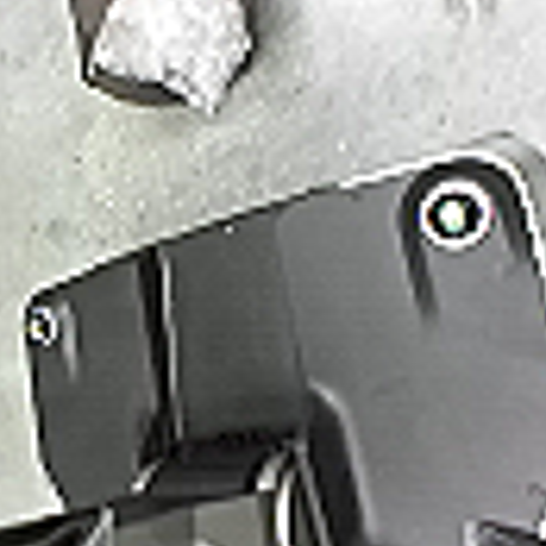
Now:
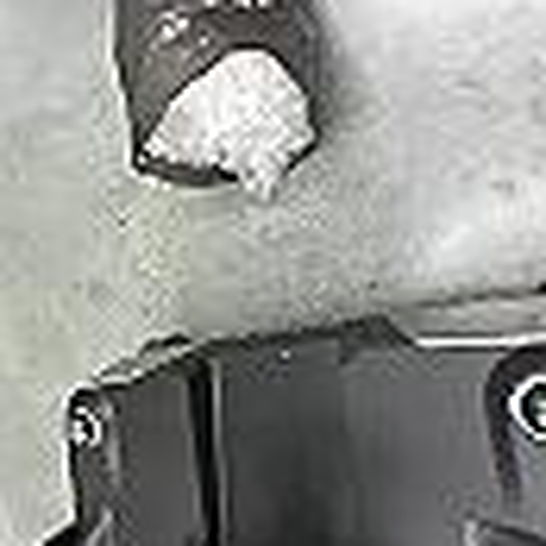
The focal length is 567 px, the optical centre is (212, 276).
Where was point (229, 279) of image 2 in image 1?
[180, 201]
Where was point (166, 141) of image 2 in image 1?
[112, 53]
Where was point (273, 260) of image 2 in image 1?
[220, 176]
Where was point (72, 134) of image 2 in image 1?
[26, 77]
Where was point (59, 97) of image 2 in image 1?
[13, 41]
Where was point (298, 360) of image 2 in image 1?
[240, 233]
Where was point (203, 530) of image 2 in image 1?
[155, 405]
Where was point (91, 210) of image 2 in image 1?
[46, 150]
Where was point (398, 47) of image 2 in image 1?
out of view
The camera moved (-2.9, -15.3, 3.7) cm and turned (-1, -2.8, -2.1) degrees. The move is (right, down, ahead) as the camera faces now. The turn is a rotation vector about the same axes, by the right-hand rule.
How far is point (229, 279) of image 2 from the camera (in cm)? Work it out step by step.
In image 1: (180, 201)
Lens distortion: small
Without the rotation = (180, 201) rotated by (1, 2.8, 2.1) degrees = (211, 190)
Disparity in y = 190 - 279 = -89 px
Pixels from centre = 190 - 276 = -86 px
Depth = (focal length * move down - pixels from centre * move ahead) / disparity = (567 * (-15.3) - (-86) * 3.7) / (-89) = (-8675.1 - (-318.2)) / (-89) = -8356.9 / (-89) = 93.9 cm
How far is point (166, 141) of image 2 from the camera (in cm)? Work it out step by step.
In image 1: (112, 53)
Lens distortion: small
Without the rotation = (112, 53) rotated by (1, 2.8, 2.1) degrees = (148, 40)
Disparity in y = 40 - 141 = -101 px
Pixels from centre = 40 - 276 = -236 px
Depth = (focal length * move down - pixels from centre * move ahead) / disparity = (567 * (-15.3) - (-236) * 3.7) / (-101) = (-8675.1 - (-873.2)) / (-101) = -7801.9 / (-101) = 77.2 cm
